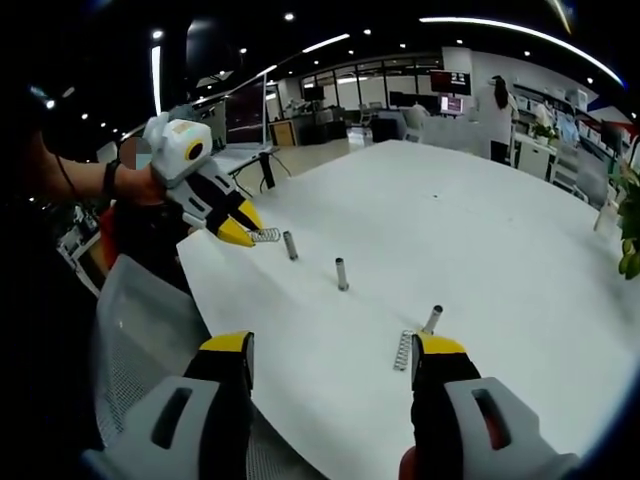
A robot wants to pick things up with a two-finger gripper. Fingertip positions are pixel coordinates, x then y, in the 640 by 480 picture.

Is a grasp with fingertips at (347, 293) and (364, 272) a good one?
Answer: No

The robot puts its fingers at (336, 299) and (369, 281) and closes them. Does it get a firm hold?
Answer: No

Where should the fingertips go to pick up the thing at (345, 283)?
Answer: [[322, 279], [360, 272]]

